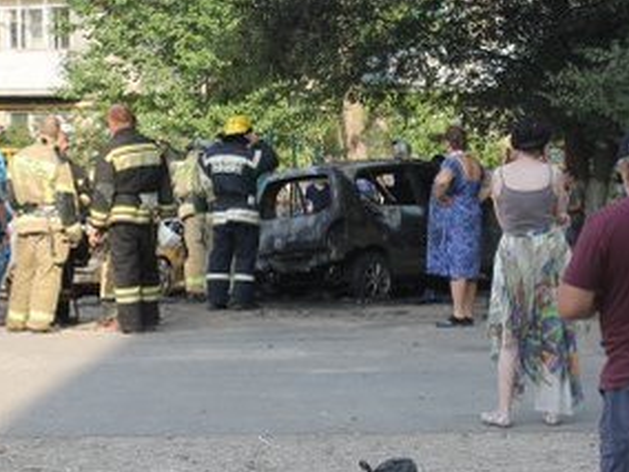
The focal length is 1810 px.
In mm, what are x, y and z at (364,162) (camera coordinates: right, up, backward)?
(576, 843, -20927)

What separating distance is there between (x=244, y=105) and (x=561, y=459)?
87.7 ft

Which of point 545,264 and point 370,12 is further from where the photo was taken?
point 370,12

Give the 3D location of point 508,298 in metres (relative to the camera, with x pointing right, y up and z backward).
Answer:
(1.15, -0.37, -10.70)

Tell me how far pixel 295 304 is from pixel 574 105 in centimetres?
381

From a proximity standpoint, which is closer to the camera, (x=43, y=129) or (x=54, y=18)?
(x=43, y=129)

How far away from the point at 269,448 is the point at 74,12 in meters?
39.5

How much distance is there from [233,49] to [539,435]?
12.5 meters

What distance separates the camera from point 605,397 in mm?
6123

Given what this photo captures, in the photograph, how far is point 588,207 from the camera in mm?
22806

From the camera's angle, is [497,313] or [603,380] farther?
[497,313]

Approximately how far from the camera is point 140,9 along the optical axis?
140 feet

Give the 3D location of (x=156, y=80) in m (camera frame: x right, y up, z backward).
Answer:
(-3.79, 3.71, -43.56)

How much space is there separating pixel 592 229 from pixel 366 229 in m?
14.2

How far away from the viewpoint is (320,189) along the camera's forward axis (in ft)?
67.0

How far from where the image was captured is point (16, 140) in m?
52.9

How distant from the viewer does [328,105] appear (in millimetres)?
23887

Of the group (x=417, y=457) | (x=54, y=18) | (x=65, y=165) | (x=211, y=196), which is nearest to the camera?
(x=417, y=457)

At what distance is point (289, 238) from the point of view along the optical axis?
2027 cm

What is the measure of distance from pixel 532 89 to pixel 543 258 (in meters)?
11.0

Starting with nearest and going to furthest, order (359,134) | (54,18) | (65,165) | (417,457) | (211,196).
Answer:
(417,457) < (65,165) < (211,196) < (359,134) < (54,18)

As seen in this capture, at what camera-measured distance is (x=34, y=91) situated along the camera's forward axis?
2304 inches

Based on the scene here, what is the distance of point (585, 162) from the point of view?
2319cm
